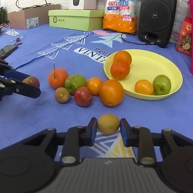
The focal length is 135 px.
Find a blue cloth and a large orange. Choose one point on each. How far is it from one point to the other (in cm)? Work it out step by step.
Blue cloth: at (187, 117), depth: about 20.5 cm
Large orange: at (111, 92), depth: about 20.4 cm
Difference across the image: about 14.6 cm
Depth difference = 20.5 - 20.4 = 0.1 cm
Distance = sqrt(difference across the image^2 + depth difference^2) = sqrt(14.6^2 + 0.1^2) = 14.6 cm
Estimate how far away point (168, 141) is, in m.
0.071
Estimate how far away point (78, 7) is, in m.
0.527
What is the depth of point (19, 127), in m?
0.170
